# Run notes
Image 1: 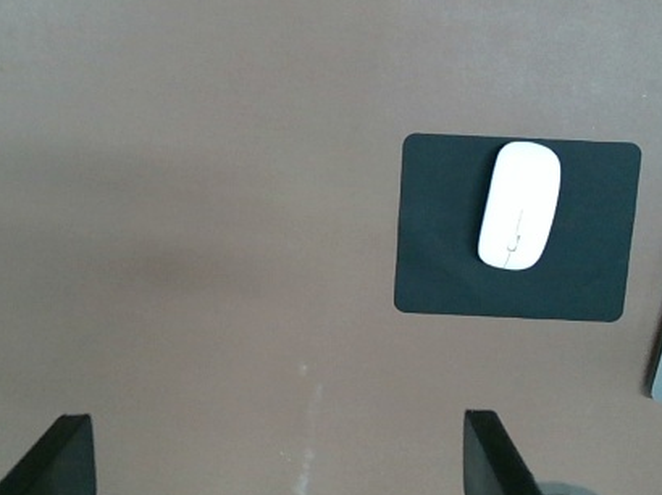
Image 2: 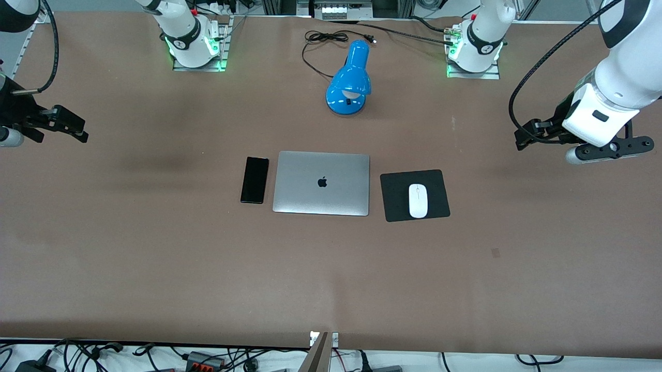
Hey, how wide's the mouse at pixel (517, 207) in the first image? Measured across, the mouse at pixel (517, 207) in the first image comes to 6.0 cm.
